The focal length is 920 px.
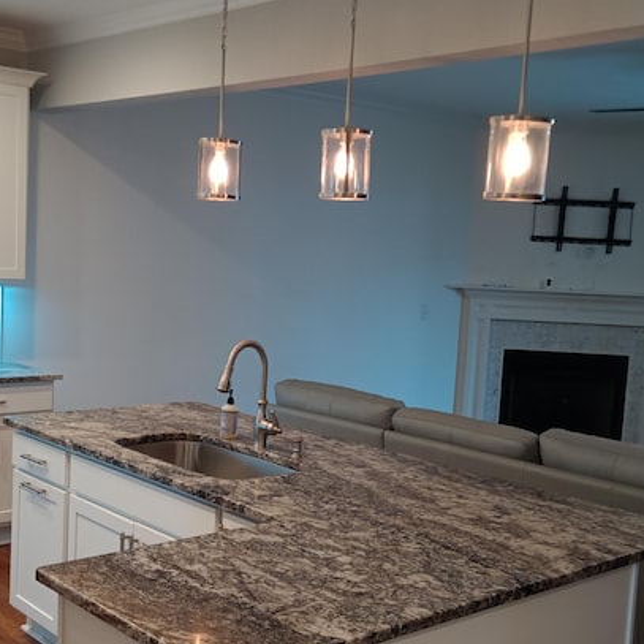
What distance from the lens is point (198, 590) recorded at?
1.77m

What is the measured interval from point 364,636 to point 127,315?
165 inches

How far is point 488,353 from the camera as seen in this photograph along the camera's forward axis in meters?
7.72

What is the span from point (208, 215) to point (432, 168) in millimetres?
2216

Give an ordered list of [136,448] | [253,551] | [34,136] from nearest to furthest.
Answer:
[253,551]
[136,448]
[34,136]

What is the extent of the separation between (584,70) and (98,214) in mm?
2915

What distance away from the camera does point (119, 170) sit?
543cm

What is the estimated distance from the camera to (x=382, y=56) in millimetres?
3263

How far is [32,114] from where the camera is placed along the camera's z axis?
16.6ft

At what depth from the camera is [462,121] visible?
753 centimetres

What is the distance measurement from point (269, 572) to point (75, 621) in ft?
1.36

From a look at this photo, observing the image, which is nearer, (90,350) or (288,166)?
(90,350)

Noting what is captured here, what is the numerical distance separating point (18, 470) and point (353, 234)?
3877 mm

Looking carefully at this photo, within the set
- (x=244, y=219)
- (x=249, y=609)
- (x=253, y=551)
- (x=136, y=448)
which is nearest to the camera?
(x=249, y=609)

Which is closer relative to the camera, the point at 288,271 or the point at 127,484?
the point at 127,484

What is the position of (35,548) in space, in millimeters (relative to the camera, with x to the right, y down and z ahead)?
(-1081, 855, 3382)

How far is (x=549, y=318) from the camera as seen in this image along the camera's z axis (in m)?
7.69

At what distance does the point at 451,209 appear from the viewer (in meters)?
7.58

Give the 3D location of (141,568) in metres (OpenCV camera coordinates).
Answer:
(-0.37, 0.51, 1.88)

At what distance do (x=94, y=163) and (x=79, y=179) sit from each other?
5.2 inches

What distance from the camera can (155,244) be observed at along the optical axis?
5657mm

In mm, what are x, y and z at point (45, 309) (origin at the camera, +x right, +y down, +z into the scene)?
(-1589, -74, 5186)
